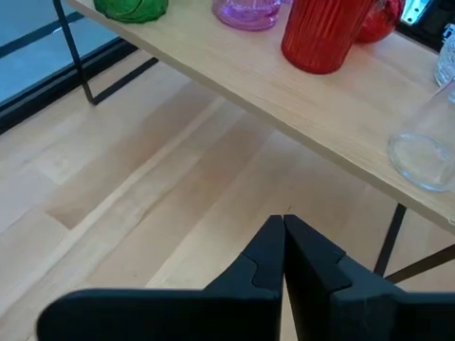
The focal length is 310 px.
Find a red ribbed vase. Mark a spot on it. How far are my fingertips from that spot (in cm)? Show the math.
Where the fingertips would meet: pixel (280, 227), depth ≈ 11.0 cm
Red ribbed vase: pixel (326, 20), depth ≈ 23.2 cm
Forward = object depth - fingertip depth = 23.2 - 11.0 = 12.2 cm
Right of the fingertips ≈ 4.7 cm
Down from the fingertips ≈ -13.6 cm
Straight-line distance = sqrt(forward^2 + right^2 + down^2) = sqrt(12.2^2 + 4.7^2 + (-13.6)^2) = 18.9 cm
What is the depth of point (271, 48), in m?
0.274
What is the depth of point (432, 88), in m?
0.286
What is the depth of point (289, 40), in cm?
26.0
